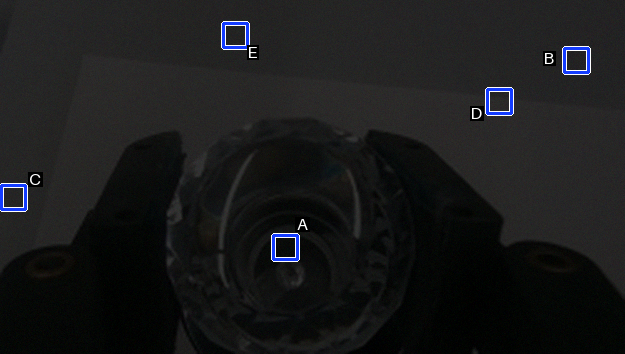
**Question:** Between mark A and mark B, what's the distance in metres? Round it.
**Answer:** 0.11

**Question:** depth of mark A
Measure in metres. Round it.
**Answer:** 0.09

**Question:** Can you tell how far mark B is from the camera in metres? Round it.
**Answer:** 0.15

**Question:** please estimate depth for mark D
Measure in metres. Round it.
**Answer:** 0.15

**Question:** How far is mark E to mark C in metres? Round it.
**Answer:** 0.08

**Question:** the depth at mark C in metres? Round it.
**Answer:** 0.14

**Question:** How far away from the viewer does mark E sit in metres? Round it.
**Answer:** 0.15

